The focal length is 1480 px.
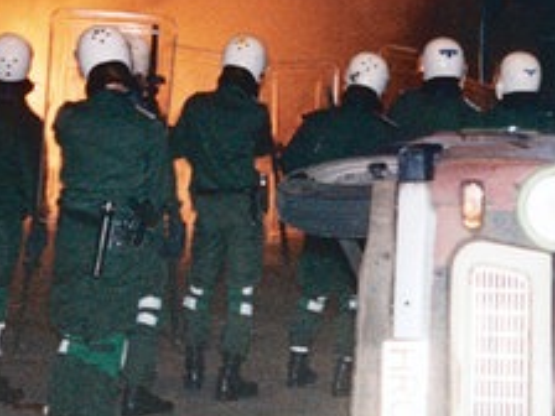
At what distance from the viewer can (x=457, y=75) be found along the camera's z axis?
9795 mm

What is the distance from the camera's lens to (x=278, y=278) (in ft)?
49.0

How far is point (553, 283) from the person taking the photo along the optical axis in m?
3.65

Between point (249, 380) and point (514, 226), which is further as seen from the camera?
point (249, 380)

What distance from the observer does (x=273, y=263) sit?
16162 mm

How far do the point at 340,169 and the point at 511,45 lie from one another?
15.4 ft

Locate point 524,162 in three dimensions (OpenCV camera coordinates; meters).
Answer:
(0.61, -0.11, 3.64)

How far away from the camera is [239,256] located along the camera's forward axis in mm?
9288

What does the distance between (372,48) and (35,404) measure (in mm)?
15036

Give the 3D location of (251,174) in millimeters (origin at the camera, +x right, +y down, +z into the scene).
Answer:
(-161, -207, 9211)

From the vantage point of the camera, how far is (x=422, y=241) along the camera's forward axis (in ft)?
11.9

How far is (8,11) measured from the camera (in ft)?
76.6

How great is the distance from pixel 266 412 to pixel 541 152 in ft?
16.2

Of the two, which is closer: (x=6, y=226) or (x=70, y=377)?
(x=70, y=377)

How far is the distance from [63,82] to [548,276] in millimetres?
13072

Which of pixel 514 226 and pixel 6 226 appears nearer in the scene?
pixel 514 226

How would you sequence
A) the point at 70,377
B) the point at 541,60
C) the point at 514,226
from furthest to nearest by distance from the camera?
the point at 541,60 → the point at 70,377 → the point at 514,226

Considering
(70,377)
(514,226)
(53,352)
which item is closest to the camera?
(514,226)

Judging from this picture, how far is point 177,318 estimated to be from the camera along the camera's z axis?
11215 mm

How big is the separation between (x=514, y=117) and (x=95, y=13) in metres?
7.92

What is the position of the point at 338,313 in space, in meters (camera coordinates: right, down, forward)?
(0.53, 0.91, 12.74)

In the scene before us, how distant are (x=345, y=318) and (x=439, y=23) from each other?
12.0 m

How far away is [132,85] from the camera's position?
7.60 meters
